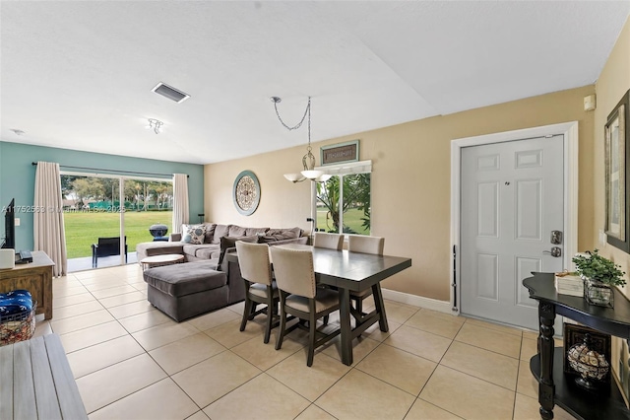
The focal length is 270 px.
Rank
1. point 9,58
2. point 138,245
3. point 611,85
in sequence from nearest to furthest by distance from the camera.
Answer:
point 611,85 → point 9,58 → point 138,245

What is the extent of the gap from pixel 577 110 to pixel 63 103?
6084 mm

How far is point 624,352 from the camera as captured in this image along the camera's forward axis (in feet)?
5.62

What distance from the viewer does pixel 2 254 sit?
2.91 m

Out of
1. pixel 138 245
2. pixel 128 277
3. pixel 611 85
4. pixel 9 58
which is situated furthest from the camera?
pixel 138 245

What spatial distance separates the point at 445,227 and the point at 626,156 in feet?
6.01

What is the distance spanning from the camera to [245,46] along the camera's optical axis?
2.65 m

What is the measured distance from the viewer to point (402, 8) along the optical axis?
5.90 ft

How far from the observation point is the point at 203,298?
129 inches

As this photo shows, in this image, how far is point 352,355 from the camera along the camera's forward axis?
7.81 feet

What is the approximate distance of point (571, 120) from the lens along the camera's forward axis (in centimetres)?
255

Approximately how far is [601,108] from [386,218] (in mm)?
2337

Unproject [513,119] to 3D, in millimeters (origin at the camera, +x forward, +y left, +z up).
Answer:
(2873, -2136, 970)

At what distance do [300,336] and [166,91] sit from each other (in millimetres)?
3509

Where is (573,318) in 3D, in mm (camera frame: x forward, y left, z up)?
(1513, -1465, -617)

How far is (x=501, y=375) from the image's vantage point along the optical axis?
2.12 m

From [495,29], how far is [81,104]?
16.2 feet

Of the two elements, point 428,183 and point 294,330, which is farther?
point 428,183

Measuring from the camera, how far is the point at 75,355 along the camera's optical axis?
2375mm

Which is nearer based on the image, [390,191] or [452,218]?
[452,218]

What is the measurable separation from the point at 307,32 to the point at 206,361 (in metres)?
3.03

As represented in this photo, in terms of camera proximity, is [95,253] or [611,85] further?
[95,253]

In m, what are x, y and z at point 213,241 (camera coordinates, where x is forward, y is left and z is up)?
(6.22, 2.38, -0.72)
